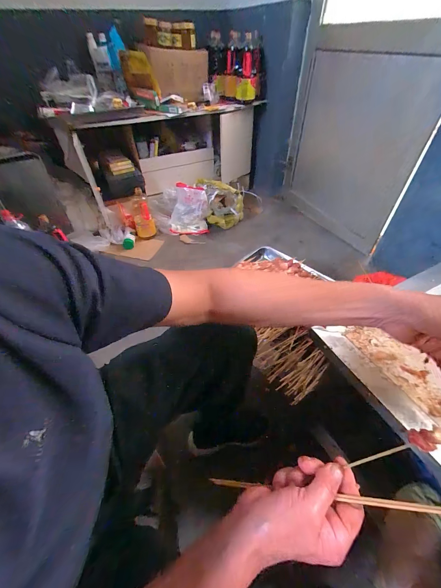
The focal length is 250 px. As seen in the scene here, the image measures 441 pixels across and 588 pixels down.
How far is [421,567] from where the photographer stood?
45.2 centimetres

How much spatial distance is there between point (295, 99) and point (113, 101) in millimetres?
954

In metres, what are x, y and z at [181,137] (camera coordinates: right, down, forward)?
(-0.224, -0.891, 1.409)

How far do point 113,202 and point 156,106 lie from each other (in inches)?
20.25

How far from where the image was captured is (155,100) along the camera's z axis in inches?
46.08

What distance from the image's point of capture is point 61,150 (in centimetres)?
113.1

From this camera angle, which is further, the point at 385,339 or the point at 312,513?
the point at 385,339

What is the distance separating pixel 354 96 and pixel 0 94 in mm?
1575

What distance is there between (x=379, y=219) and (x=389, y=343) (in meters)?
1.253

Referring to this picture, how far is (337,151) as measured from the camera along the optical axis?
1.439 m

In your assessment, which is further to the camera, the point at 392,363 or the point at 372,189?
the point at 372,189

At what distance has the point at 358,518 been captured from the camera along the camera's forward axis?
0.239 metres

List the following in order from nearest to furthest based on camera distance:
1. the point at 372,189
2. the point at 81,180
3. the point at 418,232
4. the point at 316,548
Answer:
the point at 316,548
the point at 418,232
the point at 81,180
the point at 372,189

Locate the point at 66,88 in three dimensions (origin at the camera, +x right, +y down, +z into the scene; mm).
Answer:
(-669, -892, 1072)

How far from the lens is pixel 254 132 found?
5.074 ft

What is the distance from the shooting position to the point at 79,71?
45.59 inches

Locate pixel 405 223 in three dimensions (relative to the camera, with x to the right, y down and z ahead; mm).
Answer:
(811, -308, 1079)

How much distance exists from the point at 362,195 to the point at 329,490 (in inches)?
62.22

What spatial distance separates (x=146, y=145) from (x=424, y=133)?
140.2cm

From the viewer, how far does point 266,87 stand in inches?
52.63

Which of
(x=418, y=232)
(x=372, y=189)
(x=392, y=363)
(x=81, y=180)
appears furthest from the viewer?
(x=372, y=189)

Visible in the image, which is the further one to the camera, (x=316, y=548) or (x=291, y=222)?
(x=291, y=222)

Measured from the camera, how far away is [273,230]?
151.9cm
